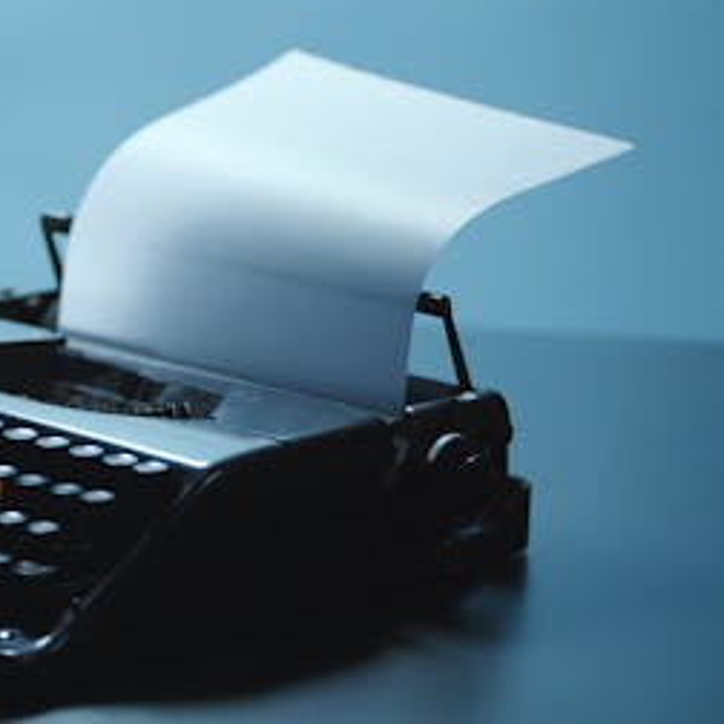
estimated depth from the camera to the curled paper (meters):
1.54
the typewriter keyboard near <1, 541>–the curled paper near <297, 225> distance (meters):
0.26
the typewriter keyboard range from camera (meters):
1.36
